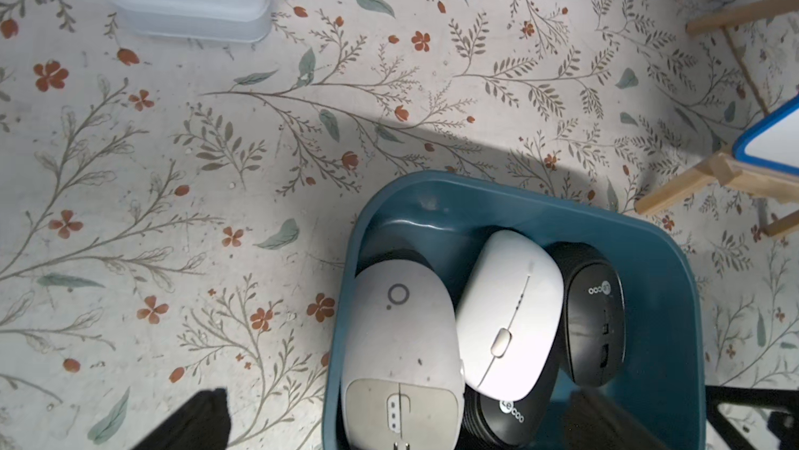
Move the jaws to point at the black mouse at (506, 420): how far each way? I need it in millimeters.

Right 70 mm, down 124 mm.

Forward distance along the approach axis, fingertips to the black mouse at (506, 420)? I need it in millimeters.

79 mm.

